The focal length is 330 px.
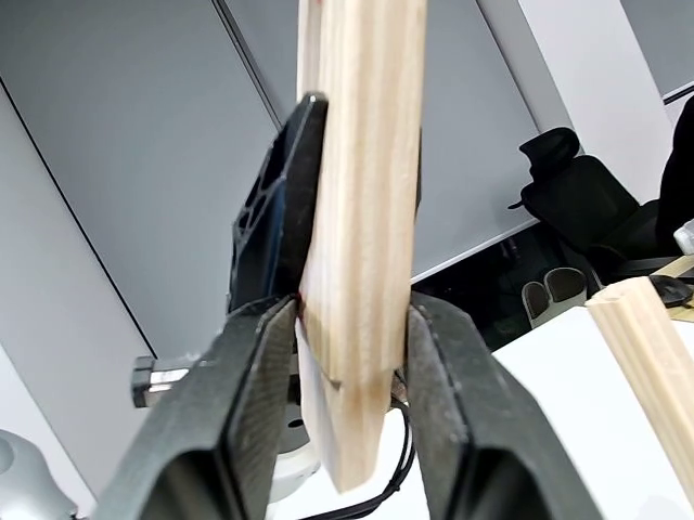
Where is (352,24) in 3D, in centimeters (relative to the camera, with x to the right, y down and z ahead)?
(0.1, -5.0, 6.4)

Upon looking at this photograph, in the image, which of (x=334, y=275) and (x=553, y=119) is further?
(x=553, y=119)

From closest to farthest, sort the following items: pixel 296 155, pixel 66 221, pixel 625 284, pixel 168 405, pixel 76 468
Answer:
pixel 168 405 → pixel 296 155 → pixel 625 284 → pixel 76 468 → pixel 66 221

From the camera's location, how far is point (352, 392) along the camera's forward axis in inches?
3.01

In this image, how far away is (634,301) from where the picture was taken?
173mm

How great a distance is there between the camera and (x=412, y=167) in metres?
0.073

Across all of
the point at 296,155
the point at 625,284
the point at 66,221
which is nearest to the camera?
the point at 296,155

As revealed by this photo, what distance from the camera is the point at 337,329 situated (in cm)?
7.5

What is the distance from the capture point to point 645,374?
166 mm

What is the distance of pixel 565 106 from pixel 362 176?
1765 mm

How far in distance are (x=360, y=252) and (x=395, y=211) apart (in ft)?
0.041

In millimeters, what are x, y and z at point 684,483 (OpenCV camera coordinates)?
(173, 105, 162)

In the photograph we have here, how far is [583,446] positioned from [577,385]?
0.116 metres

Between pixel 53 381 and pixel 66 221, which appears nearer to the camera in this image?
pixel 53 381

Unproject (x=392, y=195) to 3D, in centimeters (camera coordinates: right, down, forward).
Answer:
(1.0, -1.8, 7.2)

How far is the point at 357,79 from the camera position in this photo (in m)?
0.066

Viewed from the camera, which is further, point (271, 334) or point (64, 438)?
point (64, 438)

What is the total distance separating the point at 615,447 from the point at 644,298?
27.0 cm

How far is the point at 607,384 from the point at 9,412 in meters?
1.220

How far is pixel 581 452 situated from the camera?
1.184 ft

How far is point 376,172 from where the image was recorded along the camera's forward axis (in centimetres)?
7.0

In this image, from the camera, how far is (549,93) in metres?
1.425
